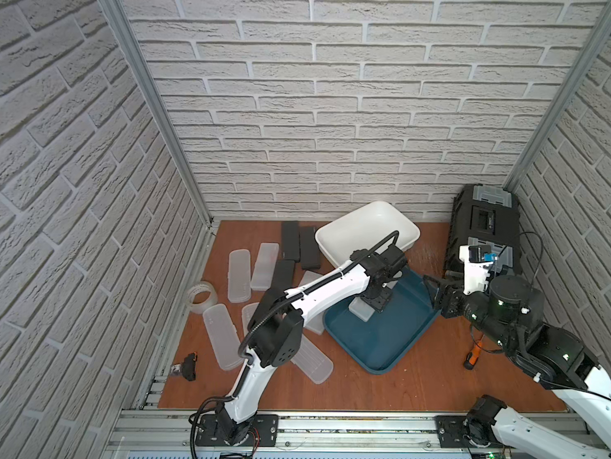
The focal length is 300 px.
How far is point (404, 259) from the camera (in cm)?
72.8
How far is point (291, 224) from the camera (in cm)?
121.8
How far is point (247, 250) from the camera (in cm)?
111.1
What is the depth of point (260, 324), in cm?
46.7
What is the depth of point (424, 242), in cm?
116.7
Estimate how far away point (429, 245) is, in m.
1.159
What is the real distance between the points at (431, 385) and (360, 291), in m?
0.414
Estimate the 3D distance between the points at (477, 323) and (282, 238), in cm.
80.3
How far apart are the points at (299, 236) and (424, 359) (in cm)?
61.5
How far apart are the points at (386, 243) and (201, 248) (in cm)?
83.7
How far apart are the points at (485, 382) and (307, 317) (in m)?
0.618
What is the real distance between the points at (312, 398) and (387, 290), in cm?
35.9
